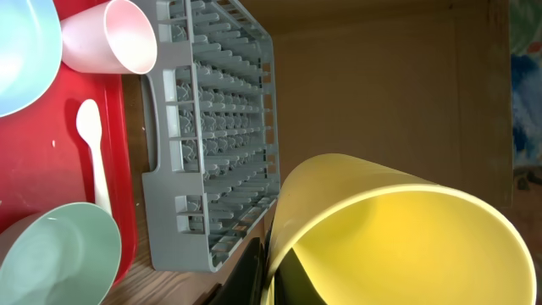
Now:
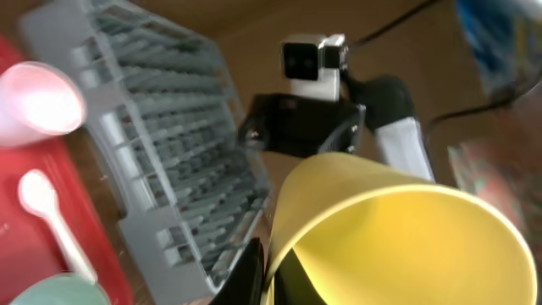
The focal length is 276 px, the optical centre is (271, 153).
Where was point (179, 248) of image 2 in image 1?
[189, 217]
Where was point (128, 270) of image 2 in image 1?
[138, 223]
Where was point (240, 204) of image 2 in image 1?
[251, 196]
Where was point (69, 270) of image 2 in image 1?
[95, 203]
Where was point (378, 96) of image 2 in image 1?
moved
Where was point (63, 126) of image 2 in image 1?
[136, 66]
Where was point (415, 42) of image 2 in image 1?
[460, 96]
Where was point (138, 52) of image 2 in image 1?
[208, 24]
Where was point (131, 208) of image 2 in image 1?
[160, 165]
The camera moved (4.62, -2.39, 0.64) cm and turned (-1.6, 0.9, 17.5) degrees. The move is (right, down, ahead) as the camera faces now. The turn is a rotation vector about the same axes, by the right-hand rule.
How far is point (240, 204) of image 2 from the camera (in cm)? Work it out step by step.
Same point in image 1: (251, 196)
Lens distortion: small
With the camera's turn undone = (251, 196) rotated by (1.6, -0.9, -17.5) degrees = (259, 193)
Disparity in x = 259 - 240 = 19 px
Pixels from centre = 259 - 271 = -12 px
Depth = (focal length * move right - pixels from centre * move ahead) / disparity = (276 * 4.62 - (-12) * 0.64) / 19 = (1275.12 - (-7.68)) / 19 = 1282.8 / 19 = 67.5 cm
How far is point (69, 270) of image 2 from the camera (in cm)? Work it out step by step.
Same point in image 1: (95, 203)
Lens distortion: small
With the camera's turn undone = (95, 203) rotated by (1.6, -0.9, -17.5) degrees = (112, 247)
Disparity in x = 112 - 69 = 43 px
Pixels from centre = 112 - 271 = -159 px
Depth = (focal length * move right - pixels from centre * move ahead) / disparity = (276 * 4.62 - (-159) * 0.64) / 43 = (1275.12 - (-101.76)) / 43 = 1376.88 / 43 = 32.0 cm
